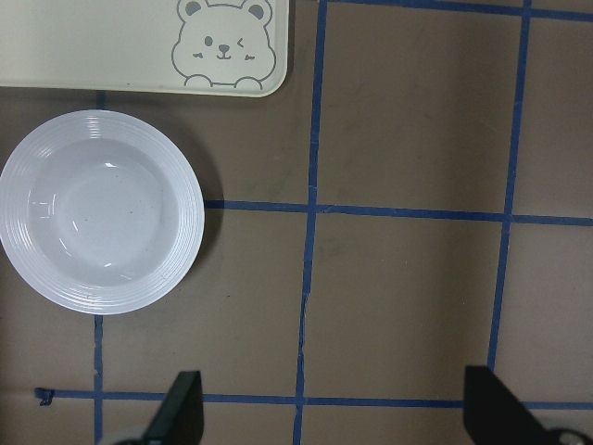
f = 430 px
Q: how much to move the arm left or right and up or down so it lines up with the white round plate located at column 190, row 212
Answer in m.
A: 0.132m left, then 0.040m up
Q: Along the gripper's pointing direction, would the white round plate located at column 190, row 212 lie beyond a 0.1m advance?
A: yep
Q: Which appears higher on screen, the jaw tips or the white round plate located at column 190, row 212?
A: the white round plate located at column 190, row 212
